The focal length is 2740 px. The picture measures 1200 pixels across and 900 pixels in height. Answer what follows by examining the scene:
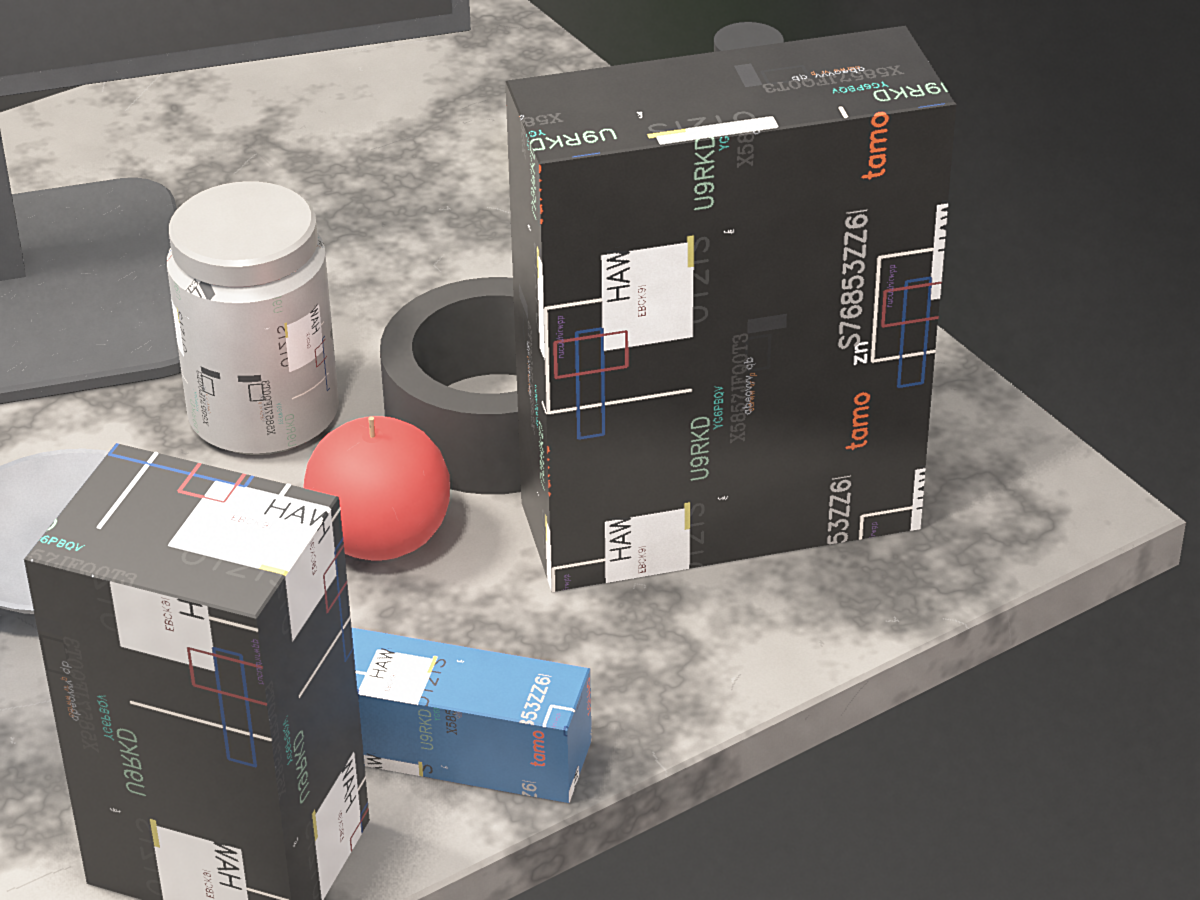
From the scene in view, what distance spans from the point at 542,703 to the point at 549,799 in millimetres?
45

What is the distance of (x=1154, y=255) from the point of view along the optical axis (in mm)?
2880

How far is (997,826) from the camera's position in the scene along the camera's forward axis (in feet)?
7.414

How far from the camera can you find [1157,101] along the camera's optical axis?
311.0 centimetres

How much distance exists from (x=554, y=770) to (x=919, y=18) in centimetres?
227.6

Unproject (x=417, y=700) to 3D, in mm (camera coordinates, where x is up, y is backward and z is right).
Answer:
(-101, -1106, -74)

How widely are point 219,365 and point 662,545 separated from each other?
0.728ft

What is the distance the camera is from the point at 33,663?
1188 mm

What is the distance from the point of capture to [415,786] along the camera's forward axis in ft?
3.705

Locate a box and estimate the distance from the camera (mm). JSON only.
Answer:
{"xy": [202, 680], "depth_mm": 985}

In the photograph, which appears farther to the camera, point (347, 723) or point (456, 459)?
point (456, 459)

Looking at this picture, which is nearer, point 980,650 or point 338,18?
point 980,650

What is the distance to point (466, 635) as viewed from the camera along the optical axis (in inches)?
47.20

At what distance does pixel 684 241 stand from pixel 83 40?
35.7 cm

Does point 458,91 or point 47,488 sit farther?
point 458,91

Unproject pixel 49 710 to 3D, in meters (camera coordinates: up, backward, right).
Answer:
(-0.111, -1.166, -0.235)

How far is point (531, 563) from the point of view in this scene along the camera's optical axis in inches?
48.61

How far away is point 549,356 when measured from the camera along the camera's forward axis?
113.5cm
